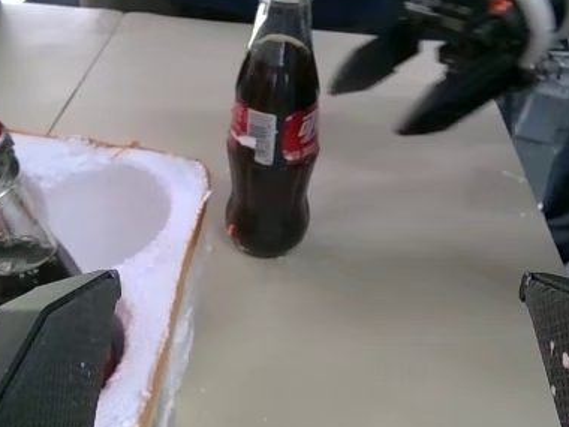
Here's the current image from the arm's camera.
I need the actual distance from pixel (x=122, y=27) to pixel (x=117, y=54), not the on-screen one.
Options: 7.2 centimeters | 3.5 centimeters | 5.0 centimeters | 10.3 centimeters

7.2 centimeters

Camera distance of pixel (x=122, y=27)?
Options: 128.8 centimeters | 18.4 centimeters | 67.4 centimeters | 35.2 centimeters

67.4 centimeters

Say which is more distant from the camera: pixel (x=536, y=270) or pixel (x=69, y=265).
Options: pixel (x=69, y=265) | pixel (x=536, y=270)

pixel (x=536, y=270)

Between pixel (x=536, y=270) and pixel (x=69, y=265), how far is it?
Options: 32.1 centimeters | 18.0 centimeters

32.1 centimeters

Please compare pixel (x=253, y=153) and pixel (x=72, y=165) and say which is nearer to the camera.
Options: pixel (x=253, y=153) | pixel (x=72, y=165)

pixel (x=72, y=165)

